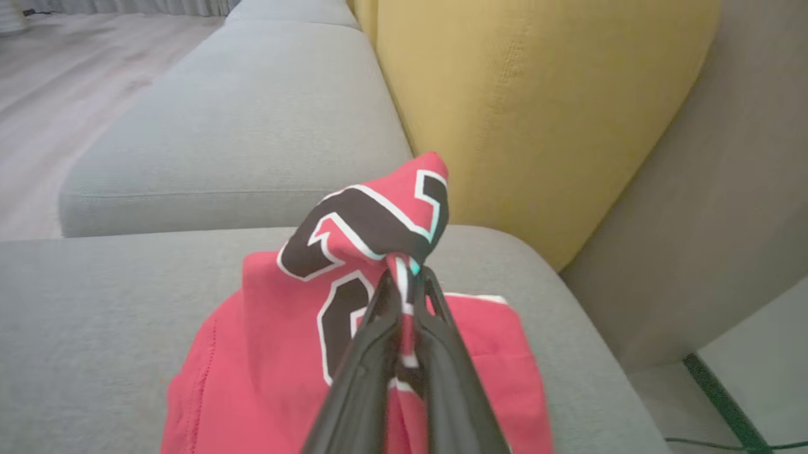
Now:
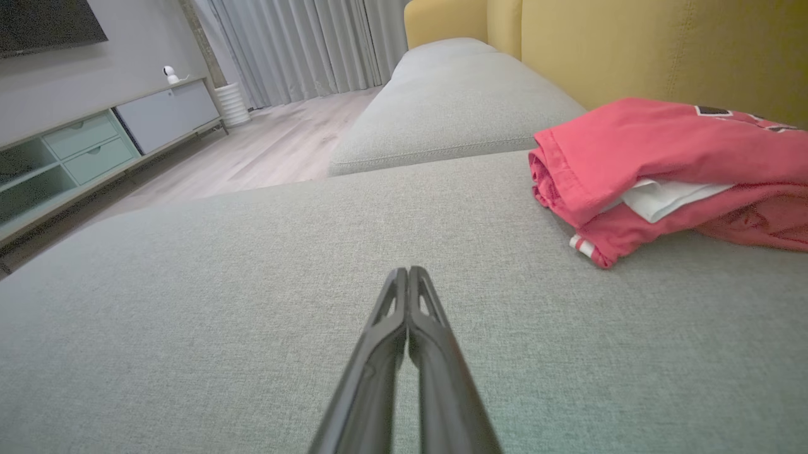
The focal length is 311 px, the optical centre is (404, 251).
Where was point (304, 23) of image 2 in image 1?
out of view
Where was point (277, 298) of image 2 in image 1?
out of view
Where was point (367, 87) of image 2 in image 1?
[210, 14]
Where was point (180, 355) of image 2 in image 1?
out of view
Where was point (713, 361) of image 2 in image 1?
out of view
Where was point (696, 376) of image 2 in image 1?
out of view
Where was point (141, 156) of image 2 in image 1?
out of view
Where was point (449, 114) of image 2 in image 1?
[245, 136]
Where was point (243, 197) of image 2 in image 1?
out of view
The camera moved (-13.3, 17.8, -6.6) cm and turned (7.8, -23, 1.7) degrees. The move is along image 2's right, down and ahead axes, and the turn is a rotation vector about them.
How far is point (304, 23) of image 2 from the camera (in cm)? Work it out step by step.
Same point in image 1: out of view, so can't triangulate
Depth by eye ~ 313.2 cm
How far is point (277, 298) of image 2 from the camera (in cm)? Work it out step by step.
Same point in image 1: out of view, so can't triangulate
Depth by eye ~ 24.1 cm
